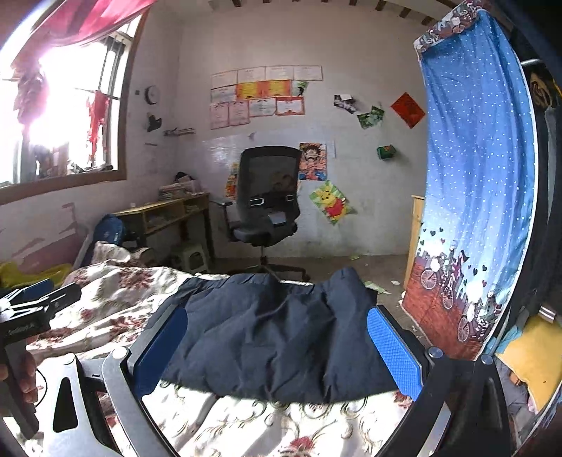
Between the point at (342,319) and the bedspread near (116,299), what's closest to the camera? Answer: The point at (342,319).
Camera-wise, the point at (299,324) or the point at (224,179), which is closer? Answer: The point at (299,324).
How far into the scene is the point at (305,155), counting from the camera? No need to be exact. Answer: 191 centimeters.
